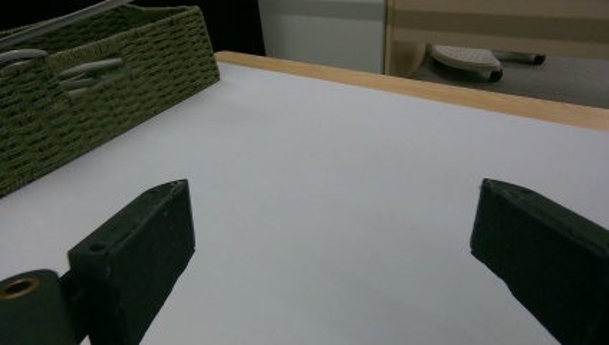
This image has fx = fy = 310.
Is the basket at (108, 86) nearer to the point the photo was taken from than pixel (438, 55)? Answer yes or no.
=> Yes
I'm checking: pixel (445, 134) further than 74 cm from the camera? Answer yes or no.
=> No
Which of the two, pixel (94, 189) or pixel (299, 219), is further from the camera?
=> Pixel (94, 189)
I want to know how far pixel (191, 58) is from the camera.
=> About 49.4 cm
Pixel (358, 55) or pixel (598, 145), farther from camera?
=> Pixel (358, 55)
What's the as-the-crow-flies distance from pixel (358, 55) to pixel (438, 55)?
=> About 55.4 cm
